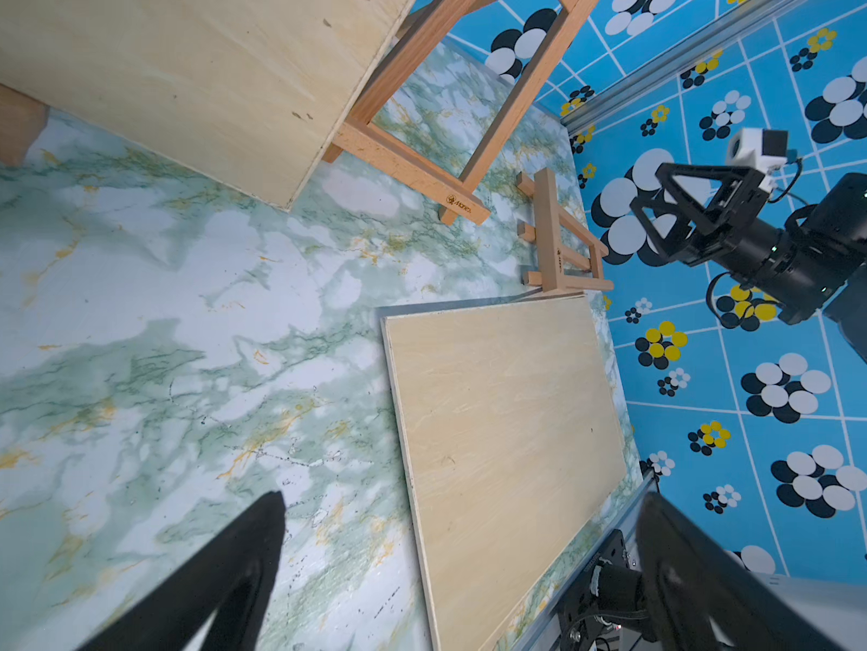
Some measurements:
<question>Give the lateral move that would center the gripper on the plywood board at (506, 419). No need to be exact. Reply in plain English.</question>
<answer>For the plywood board at (506, 419): 68 millimetres to the right.</answer>
<question>How far is the plywood board at (506, 419) in front of your fingers, counting only the gripper's forward direction? No need to be exact. Reply in plain English.</question>
<answer>Approximately 288 millimetres.</answer>
